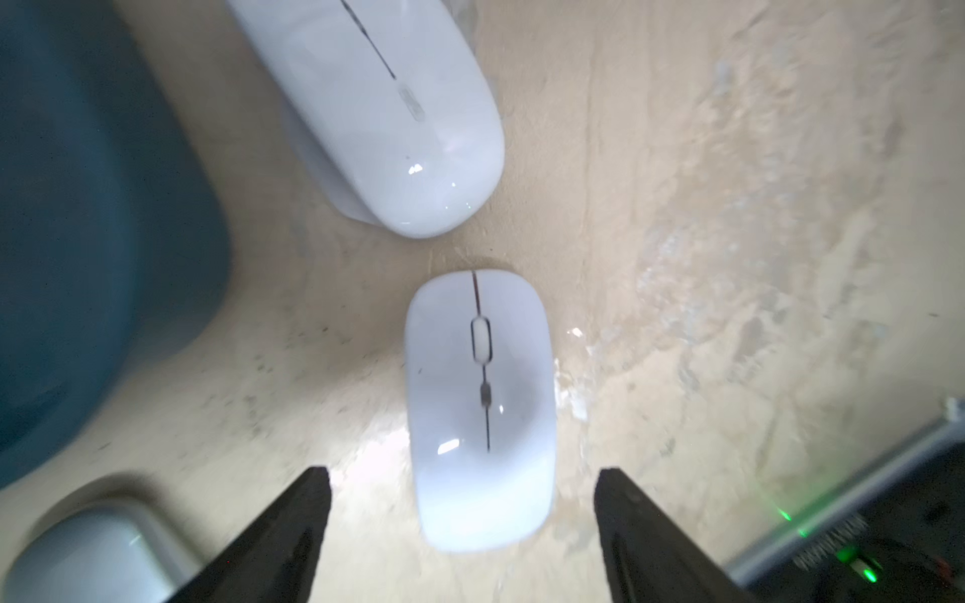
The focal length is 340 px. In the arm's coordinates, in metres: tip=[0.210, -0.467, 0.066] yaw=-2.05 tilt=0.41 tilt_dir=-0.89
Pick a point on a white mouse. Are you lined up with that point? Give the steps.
White mouse: at (477, 329)
Spot straight below the gripper: (453, 433)
Error right in the image ≈ 0.009 m
Error up in the image ≈ 0.035 m
Image right, in the arm's axes = (cos(yaw), sin(yaw)) = (cos(-2.05), sin(-2.05)) = (-0.461, -0.887)
Image up, in the arm's axes = (-sin(yaw), cos(yaw)) = (0.887, -0.461)
Move = error right × image right + error up × image up = 0.009 × (-0.461, -0.887) + 0.035 × (0.887, -0.461) = (0.027, -0.024) m
Target = tip + move = (0.210, -0.467) + (0.027, -0.024) = (0.237, -0.491) m
Distance to move = √(0.027² + (-0.024)²) = 0.036 m
Lined up (within 0.02 m)? 0.036 ≥ 0.02, so no
